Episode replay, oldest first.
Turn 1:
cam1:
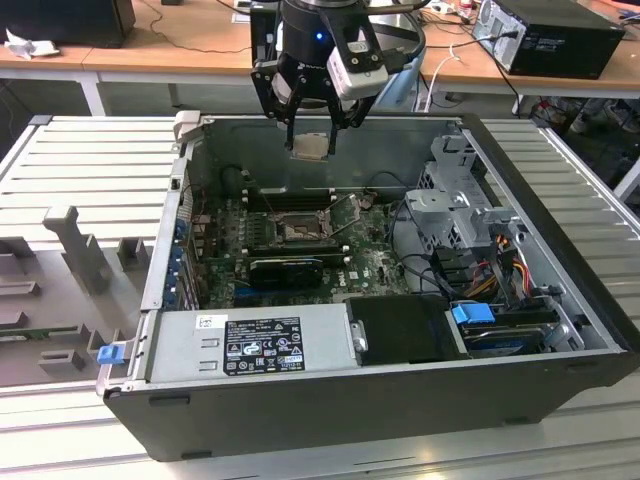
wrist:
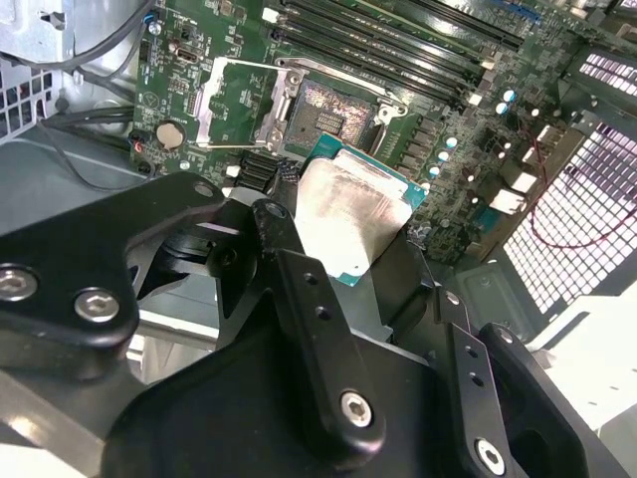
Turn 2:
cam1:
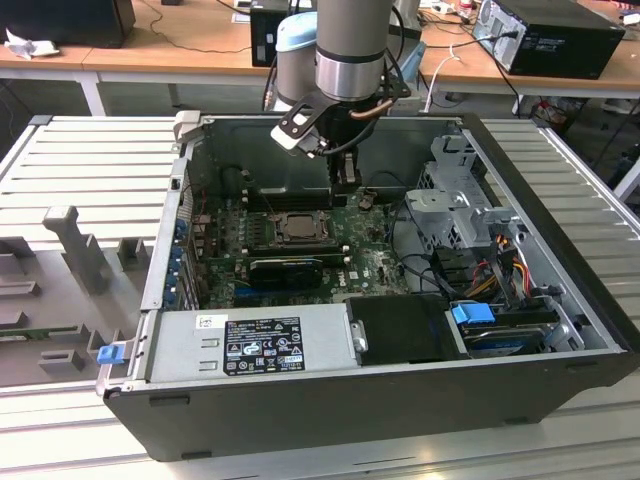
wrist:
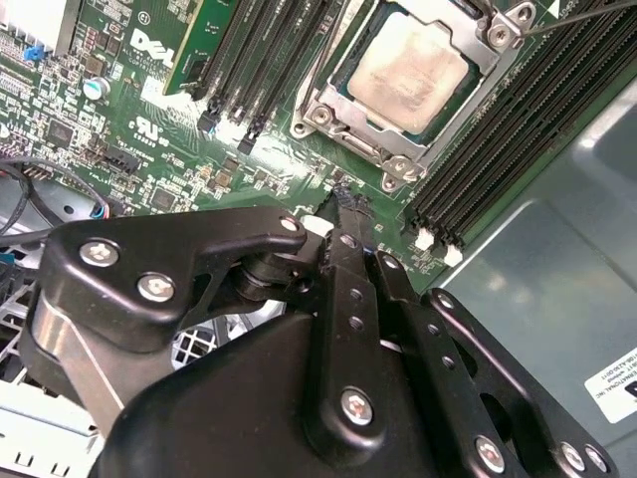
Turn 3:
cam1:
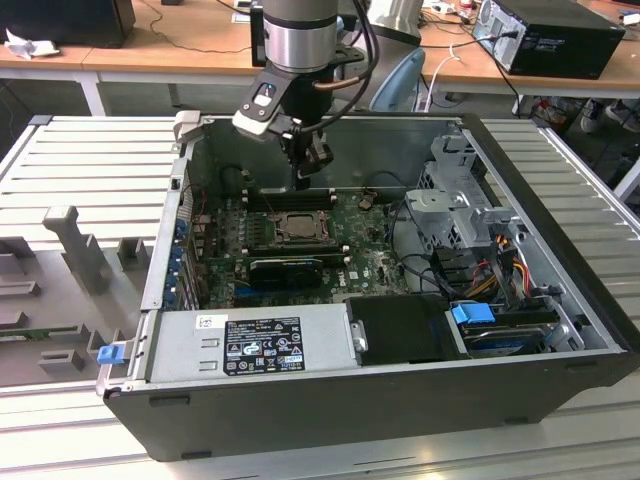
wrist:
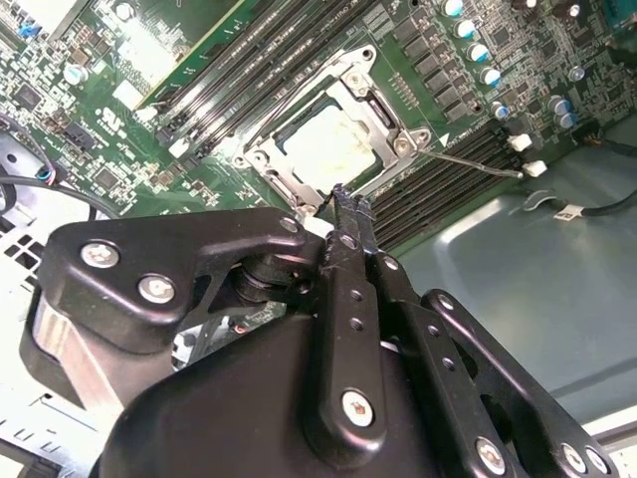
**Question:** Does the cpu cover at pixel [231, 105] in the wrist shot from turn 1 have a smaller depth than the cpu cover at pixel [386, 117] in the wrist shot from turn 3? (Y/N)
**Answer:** N

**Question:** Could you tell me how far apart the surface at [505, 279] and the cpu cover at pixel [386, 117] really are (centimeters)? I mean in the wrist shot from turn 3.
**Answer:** 10.8 cm

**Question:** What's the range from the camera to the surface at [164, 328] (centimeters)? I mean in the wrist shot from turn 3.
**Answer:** 6.7 cm

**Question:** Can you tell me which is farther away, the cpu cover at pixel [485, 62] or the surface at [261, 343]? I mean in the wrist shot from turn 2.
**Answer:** The cpu cover at pixel [485, 62]

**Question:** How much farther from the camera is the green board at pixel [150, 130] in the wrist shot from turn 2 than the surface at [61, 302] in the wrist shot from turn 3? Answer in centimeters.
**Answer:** 13.1 cm

